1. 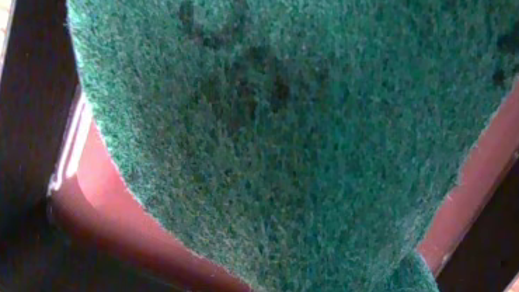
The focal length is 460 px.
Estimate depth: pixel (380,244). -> 7.1 cm
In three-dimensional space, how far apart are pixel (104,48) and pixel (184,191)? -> 2.6 cm
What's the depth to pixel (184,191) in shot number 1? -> 7.9 cm
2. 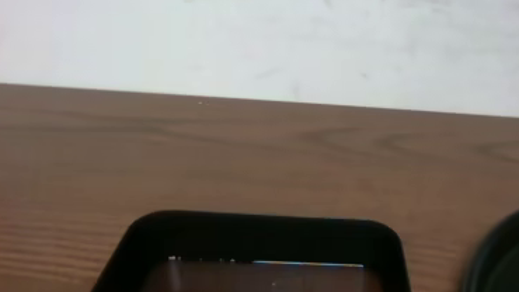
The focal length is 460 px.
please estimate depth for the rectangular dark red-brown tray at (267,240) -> 32.9 cm
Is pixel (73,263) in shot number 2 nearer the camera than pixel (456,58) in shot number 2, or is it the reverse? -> pixel (73,263) in shot number 2
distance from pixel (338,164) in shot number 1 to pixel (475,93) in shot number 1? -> 2.3 cm
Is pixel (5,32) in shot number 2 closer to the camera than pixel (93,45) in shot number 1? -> nope
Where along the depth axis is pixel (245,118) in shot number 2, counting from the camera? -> 56.4 cm
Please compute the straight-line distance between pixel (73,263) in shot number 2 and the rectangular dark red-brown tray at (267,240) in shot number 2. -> 14.2 cm
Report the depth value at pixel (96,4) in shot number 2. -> 58.9 cm
